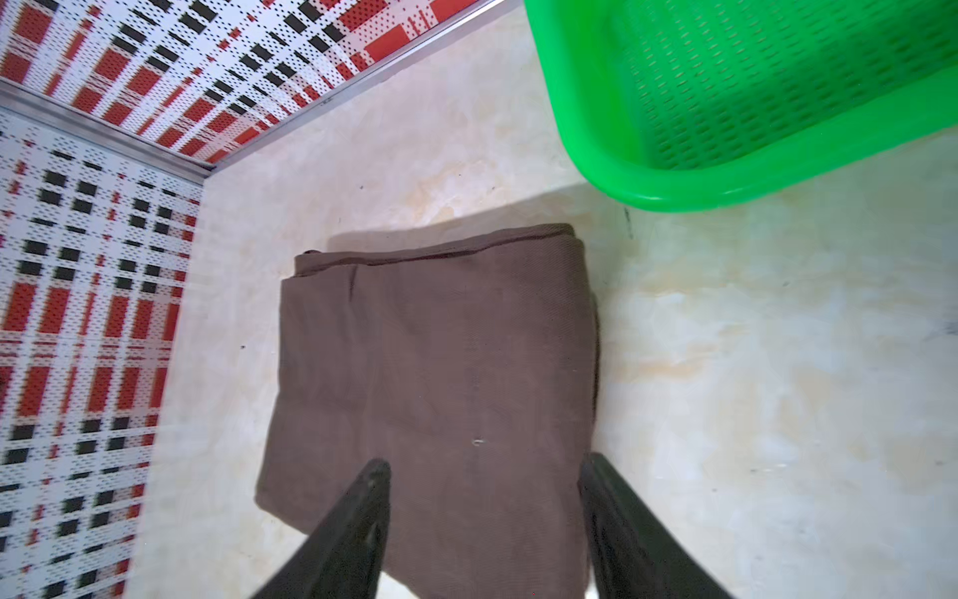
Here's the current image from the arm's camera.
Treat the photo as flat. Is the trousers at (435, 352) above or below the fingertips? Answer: Above
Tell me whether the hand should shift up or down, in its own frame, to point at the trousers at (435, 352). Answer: Down
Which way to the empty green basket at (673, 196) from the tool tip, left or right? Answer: Right
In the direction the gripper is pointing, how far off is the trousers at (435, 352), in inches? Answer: 6.2 inches
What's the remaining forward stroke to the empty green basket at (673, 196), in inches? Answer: 3.4 inches
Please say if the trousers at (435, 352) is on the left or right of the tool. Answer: Left
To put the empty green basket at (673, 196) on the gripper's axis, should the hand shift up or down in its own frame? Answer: Up
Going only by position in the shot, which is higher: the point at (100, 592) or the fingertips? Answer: The fingertips
